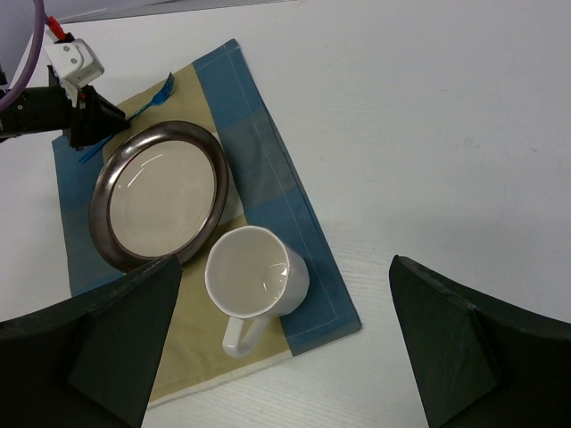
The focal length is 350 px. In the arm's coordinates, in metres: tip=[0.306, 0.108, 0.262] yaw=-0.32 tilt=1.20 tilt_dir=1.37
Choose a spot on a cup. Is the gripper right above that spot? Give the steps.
Cup: pixel (254, 276)
Spot straight below the gripper: (355, 304)
Gap right in the picture ~ -0.105 m
Gap up in the picture ~ 0.031 m
Picture right, in the arm's axes = (cos(yaw), sin(yaw)) = (cos(-0.32), sin(-0.32)) = (0.949, -0.315)
Picture up, in the arm's axes = (-sin(yaw), cos(yaw)) = (0.315, 0.949)
Move = gap right * picture right + gap up * picture up = -0.105 * (0.949, -0.315) + 0.031 * (0.315, 0.949) = (-0.090, 0.062) m
New position = tip + move = (0.306, 0.108) + (-0.090, 0.062) = (0.216, 0.170) m
Length of the move = sqrt((-0.090)**2 + 0.062**2) = 0.109 m
Lined up (within 0.02 m)? 0.109 >= 0.02, so no
